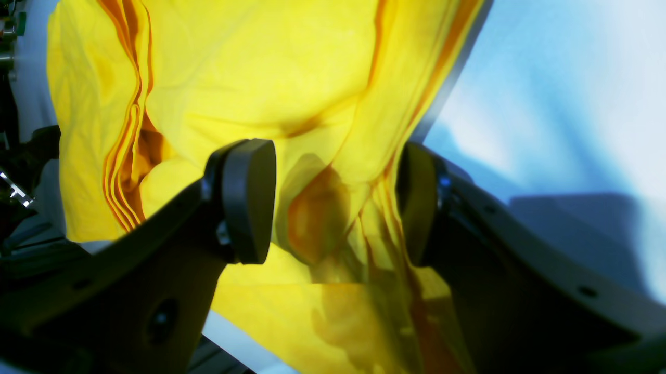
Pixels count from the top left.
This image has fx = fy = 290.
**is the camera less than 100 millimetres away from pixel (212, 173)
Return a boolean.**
True

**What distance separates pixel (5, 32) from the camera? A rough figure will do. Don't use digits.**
Four hundred nine millimetres.

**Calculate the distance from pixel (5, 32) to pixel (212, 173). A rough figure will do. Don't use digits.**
Six hundred three millimetres.

